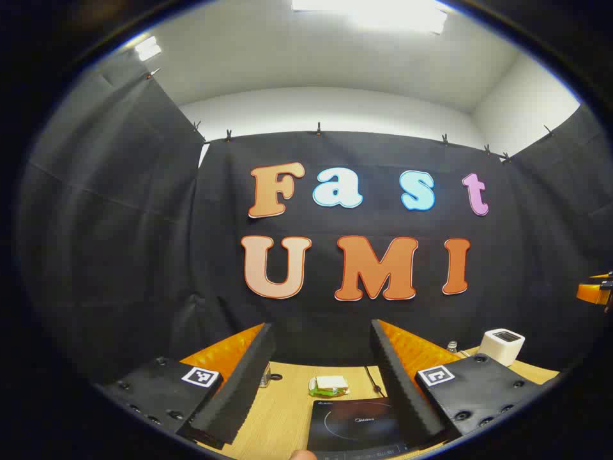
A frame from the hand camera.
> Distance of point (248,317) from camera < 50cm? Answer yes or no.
no
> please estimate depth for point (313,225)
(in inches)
32.7in
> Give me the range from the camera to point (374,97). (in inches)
79.1in
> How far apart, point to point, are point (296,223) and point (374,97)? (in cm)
242.6cm
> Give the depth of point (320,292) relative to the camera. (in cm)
78.8cm
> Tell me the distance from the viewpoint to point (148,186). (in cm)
56.3cm
